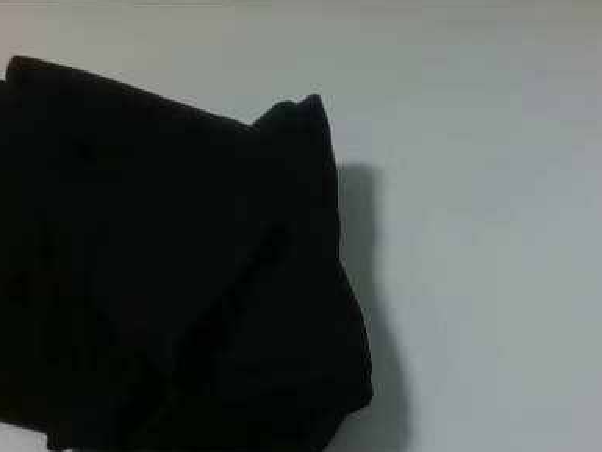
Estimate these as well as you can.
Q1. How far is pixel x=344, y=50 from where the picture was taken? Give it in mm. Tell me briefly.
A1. Pixel x=344, y=50 sits 649 mm from the camera.

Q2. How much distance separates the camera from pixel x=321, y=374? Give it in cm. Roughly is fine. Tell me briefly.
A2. The camera is separated from pixel x=321, y=374 by 41 cm.

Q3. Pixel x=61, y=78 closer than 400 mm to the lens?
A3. no

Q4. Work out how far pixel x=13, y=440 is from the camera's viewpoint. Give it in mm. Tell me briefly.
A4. From where the picture was taken, pixel x=13, y=440 is about 434 mm away.

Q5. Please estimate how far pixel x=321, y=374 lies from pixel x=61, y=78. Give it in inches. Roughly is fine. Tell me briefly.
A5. The distance of pixel x=321, y=374 from pixel x=61, y=78 is about 9 in.

